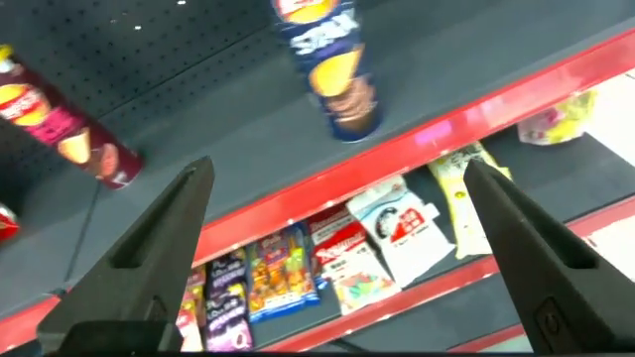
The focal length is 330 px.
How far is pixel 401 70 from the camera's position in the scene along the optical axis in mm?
391

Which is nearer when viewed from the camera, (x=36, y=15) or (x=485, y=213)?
(x=485, y=213)

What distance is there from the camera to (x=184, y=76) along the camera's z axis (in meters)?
0.542

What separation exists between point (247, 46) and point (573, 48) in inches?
17.03

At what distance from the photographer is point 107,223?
0.446 meters

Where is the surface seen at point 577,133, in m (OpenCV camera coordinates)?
(0.555, -0.110, 0.684)

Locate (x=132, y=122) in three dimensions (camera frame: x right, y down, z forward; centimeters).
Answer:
(-33.0, -11.2, 58.0)

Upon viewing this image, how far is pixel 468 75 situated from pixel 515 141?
0.498 m

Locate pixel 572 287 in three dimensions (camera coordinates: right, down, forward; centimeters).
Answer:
(5.7, 2.3, 7.2)

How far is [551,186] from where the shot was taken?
0.654 metres

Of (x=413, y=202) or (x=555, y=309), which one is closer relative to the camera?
(x=555, y=309)

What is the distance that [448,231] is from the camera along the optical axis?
668 mm

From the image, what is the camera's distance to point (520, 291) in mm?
92

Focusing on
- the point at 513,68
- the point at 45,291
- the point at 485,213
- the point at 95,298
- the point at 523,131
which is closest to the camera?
the point at 95,298

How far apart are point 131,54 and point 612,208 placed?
0.872m

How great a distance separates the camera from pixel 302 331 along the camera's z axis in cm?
67.0

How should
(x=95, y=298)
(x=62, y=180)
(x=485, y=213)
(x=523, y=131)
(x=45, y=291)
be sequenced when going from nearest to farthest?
(x=95, y=298) → (x=485, y=213) → (x=45, y=291) → (x=62, y=180) → (x=523, y=131)

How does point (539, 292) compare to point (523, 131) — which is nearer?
point (539, 292)

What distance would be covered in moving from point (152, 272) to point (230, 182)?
1.053 feet

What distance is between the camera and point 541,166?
687mm

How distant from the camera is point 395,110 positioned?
1.155 feet

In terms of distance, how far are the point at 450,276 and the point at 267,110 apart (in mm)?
471

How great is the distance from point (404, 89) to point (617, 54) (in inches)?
7.73
